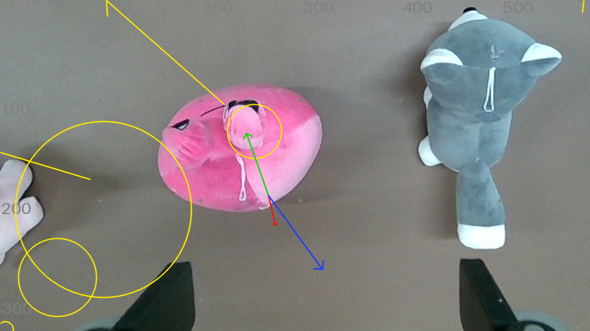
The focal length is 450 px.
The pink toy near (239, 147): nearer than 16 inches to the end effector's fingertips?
yes
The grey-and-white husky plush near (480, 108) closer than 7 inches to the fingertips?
no
